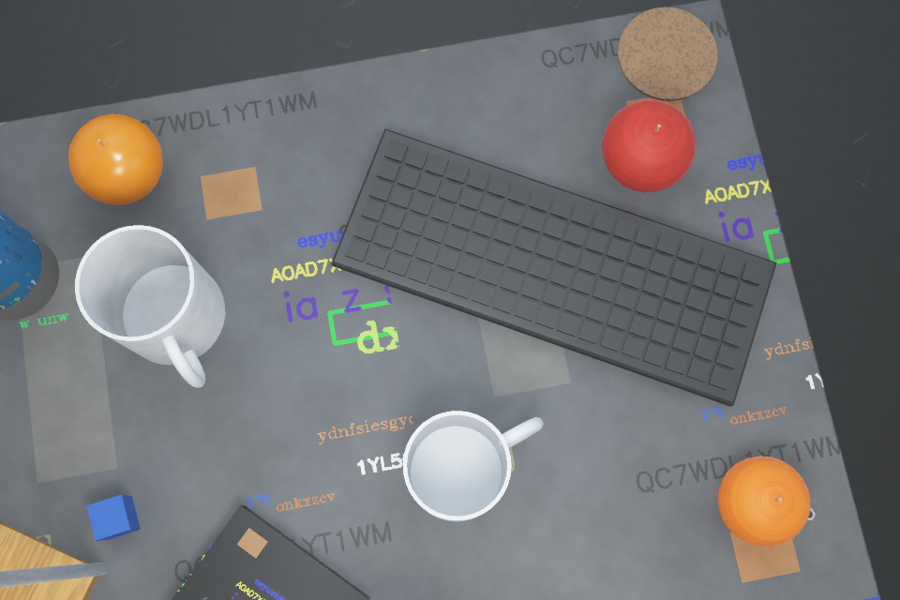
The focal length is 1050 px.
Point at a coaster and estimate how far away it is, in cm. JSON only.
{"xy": [667, 53], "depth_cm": 94.9}
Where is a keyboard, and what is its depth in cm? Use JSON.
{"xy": [557, 266], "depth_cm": 89.2}
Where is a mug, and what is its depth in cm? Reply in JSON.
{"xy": [460, 463], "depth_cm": 86.9}
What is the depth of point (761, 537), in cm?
81.1
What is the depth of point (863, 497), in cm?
157.6
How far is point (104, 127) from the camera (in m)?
0.864
